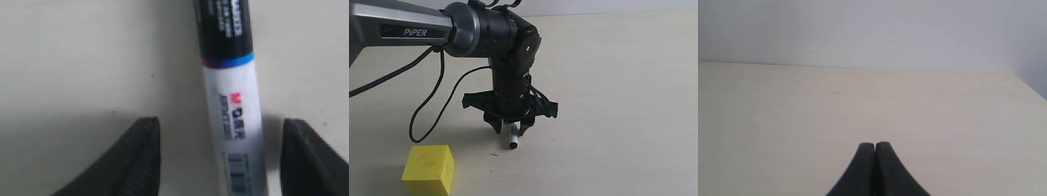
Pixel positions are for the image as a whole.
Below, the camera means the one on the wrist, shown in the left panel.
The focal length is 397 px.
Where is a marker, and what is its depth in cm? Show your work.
Location: (227, 43)
Opposite edges: (202, 62), (253, 56)
Apparent size = sqrt((253 - 202)^2 + (62 - 56)^2) = 51 px
Actual size ≈ 1.3 cm
Depth = focal length * actual size / apparent size = 397 * 1.3 / 51 = 10.1 cm
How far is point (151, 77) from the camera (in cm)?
12.1
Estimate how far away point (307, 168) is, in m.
0.093
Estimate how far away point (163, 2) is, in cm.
11.4
